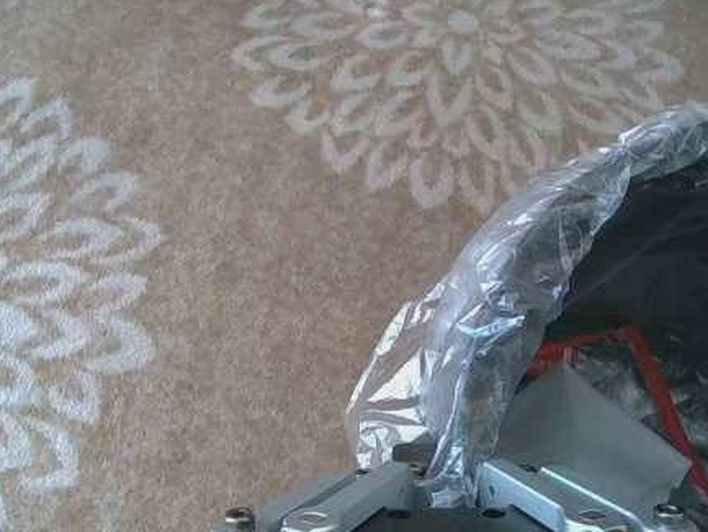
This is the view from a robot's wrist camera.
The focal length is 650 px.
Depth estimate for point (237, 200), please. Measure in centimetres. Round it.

It's about 56 centimetres away.

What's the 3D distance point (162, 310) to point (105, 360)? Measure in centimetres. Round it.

It comes to 6 centimetres.

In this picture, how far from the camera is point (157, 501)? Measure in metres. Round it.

The depth is 0.46 metres.

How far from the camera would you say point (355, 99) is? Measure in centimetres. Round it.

Looks like 62 centimetres.

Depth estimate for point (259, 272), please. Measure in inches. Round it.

It's roughly 21 inches from the lens.

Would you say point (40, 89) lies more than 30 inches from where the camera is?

no

